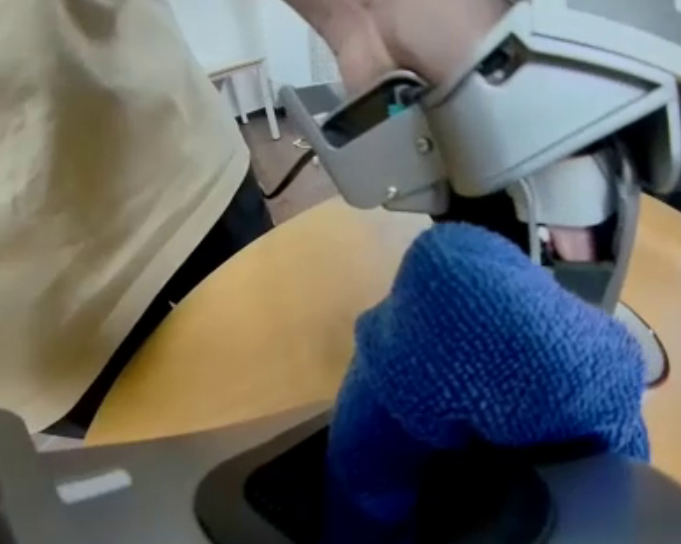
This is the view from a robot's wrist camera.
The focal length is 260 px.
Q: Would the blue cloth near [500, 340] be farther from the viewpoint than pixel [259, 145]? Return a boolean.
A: False
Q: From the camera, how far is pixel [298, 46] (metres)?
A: About 2.534 metres.
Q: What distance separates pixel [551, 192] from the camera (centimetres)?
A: About 6.2 centimetres.
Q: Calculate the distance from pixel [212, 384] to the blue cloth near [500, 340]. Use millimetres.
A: About 189 millimetres.
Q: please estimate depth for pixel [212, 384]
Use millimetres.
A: About 175 millimetres.
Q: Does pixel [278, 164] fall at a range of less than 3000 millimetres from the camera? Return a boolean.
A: True
